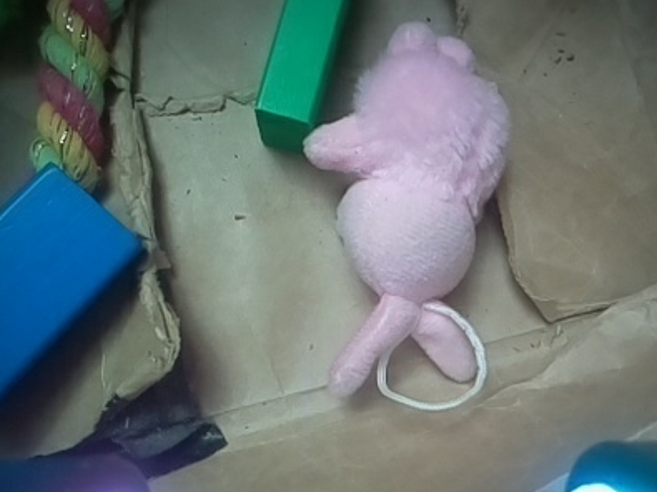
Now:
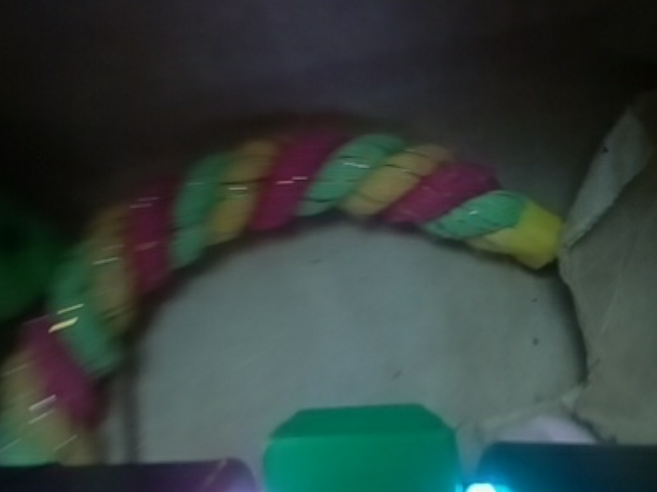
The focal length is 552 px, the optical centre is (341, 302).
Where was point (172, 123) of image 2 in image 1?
out of view
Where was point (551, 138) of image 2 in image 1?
out of view
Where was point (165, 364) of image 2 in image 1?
[159, 24]
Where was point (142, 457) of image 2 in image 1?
[140, 85]
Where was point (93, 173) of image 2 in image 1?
out of view
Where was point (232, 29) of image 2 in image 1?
out of view
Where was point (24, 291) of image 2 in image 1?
out of view
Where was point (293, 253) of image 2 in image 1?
out of view
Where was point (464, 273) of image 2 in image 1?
out of view
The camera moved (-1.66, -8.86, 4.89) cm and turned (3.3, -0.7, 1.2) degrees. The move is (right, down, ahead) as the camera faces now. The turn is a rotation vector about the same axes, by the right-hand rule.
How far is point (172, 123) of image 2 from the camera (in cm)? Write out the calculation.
In image 1: out of view, so can't triangulate
Depth by eye: about 11.5 cm
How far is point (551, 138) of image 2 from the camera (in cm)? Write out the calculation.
In image 1: out of view, so can't triangulate
Depth by eye: about 12.3 cm
